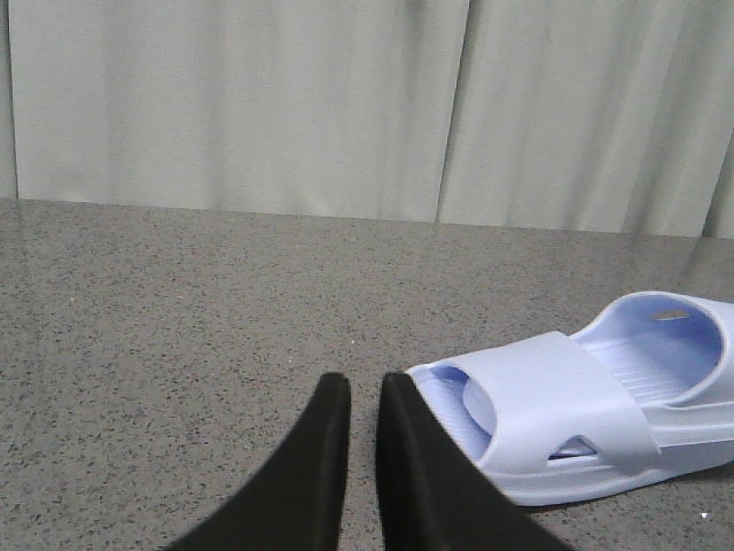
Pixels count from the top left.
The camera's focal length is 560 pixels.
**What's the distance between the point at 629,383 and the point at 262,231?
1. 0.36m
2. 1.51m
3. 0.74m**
1

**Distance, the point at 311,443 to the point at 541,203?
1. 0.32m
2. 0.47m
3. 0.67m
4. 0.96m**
3

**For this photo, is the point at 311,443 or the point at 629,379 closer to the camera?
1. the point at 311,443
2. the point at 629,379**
1

